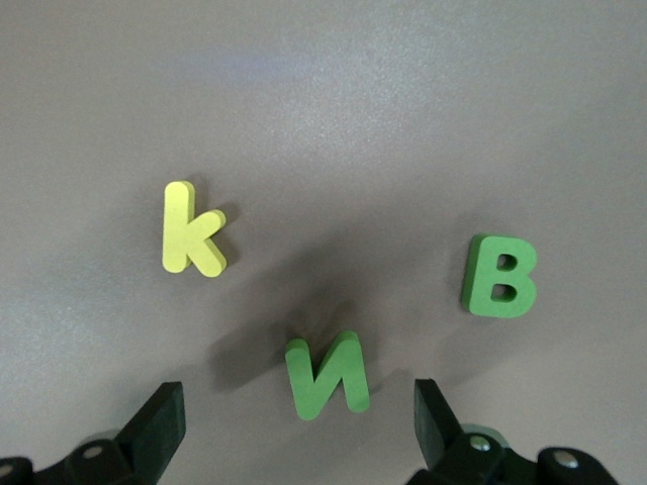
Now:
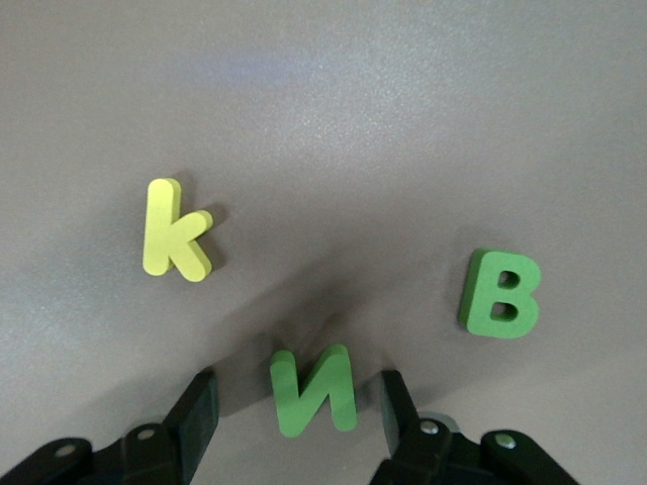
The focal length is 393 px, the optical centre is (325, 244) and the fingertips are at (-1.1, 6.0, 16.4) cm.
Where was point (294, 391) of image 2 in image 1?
[309, 377]
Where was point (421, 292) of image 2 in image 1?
[424, 278]
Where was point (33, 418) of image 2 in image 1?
[64, 413]
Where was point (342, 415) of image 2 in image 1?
[355, 398]
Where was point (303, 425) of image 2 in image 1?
[319, 409]
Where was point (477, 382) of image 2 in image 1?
[482, 361]
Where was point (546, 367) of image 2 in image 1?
[546, 344]
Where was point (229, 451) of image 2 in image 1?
[250, 436]
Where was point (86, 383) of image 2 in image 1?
[112, 378]
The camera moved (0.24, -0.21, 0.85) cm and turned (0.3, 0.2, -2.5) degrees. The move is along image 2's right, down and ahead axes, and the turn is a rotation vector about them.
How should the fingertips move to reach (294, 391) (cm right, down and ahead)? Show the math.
Same point in image 1: (309, 377)
Lens distortion: small
With the camera's turn undone = (309, 377) rotated by (-0.3, -0.2, 2.5) degrees = (302, 378)
Shift in y = 378 − 391 = -13 px
Pixels from centre = 378 − 244 = 134 px
Depth = (focal length × move down − pixels from centre × move ahead) / shift = (393 × (-0.21) − 134 × 0.85) / (-13) = (-82.53 − 113.9) / (-13) = -196.43 / (-13) = 15.1 cm
Right of the camera = (x − centre x) × depth / focal length = (294 − 325) × 15.1 / 393 = -1.2 cm
Down from the camera = (y − centre y) × depth / focal length = (391 − 244) × 15.1 / 393 = 5.6 cm
Offset = (right, down, depth) − fingertips = (-1.2, 5.6, 15.1) − (-1.1, 6.0, 16.4) = (-0.1, -0.4, -1.3) cm
Between the fingers? yes
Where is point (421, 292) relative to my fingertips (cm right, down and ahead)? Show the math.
Same point in image 1: (424, 278)
Lens distortion: small
With the camera's turn undone = (424, 278) rotated by (-0.3, -0.2, 2.5) degrees = (421, 284)
Shift in y = 284 − 292 = -8 px, too small to triangulate
Estimated depth ≈ 14.4 cm
Right of the camera = (x − centre x) × depth / focal length = (421 − 325) × 14.4 / 393 = 3.5 cm
Down from the camera = (y − centre y) × depth / focal length = (292 − 244) × 14.4 / 393 = 1.8 cm
Offset = (right, down, depth) − fingertips = (3.5, 1.8, 14.4) − (-1.1, 6.0, 16.4) = (4.6, -4.2, -2.0) cm
Between the fingers? no
